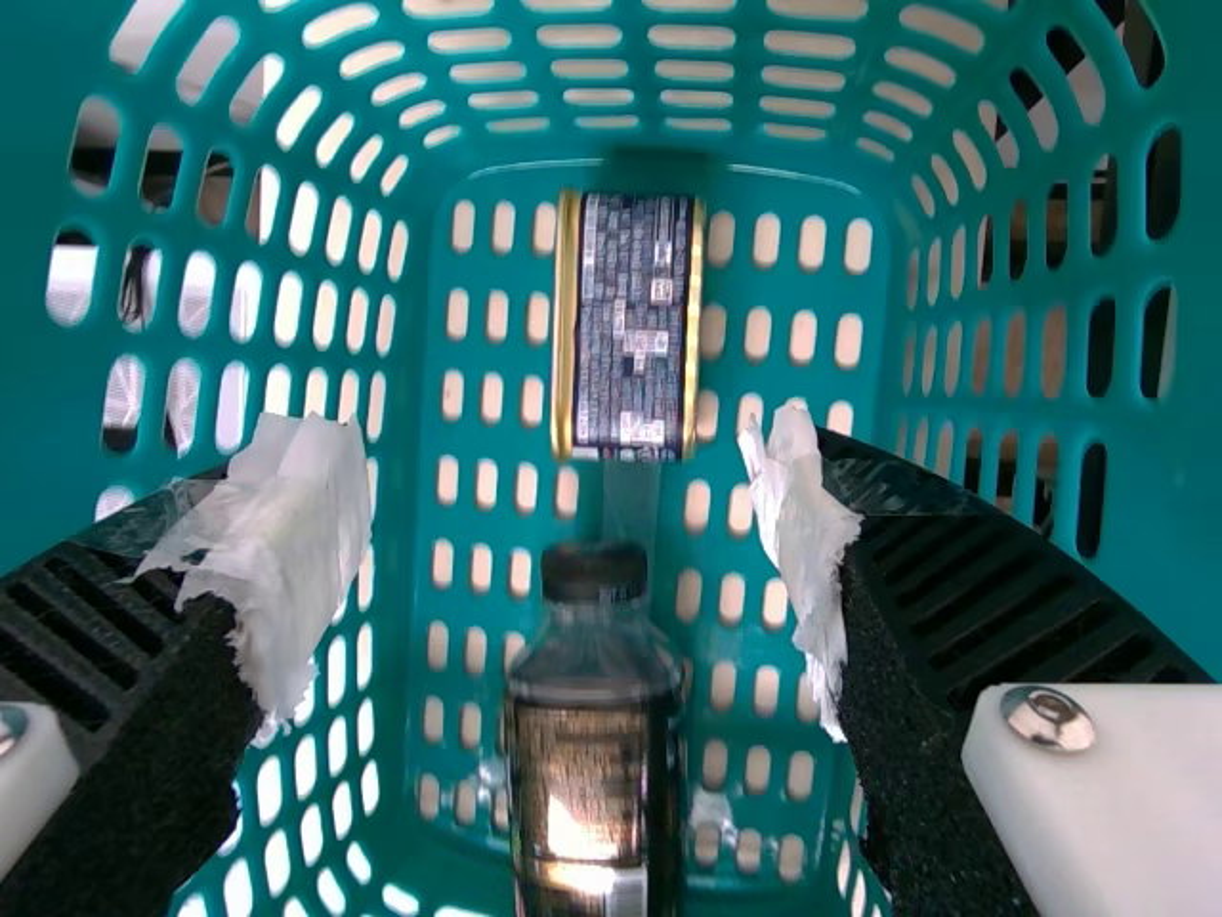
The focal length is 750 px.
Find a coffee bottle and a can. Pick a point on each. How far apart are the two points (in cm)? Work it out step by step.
Coffee bottle: at (596, 765), depth ≈ 24.9 cm
Can: at (629, 327), depth ≈ 25.7 cm
Difference across the image ≈ 14.8 cm
Depth difference = 25.7 - 24.9 = 0.8 cm
Distance = √(difference across the image² + depth difference²) = √(14.8² + 0.8²) = 14.8 cm
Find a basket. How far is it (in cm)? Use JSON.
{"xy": [48, 440], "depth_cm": 17.6}
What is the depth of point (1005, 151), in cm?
20.0
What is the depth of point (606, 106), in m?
0.266
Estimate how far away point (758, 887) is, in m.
0.315
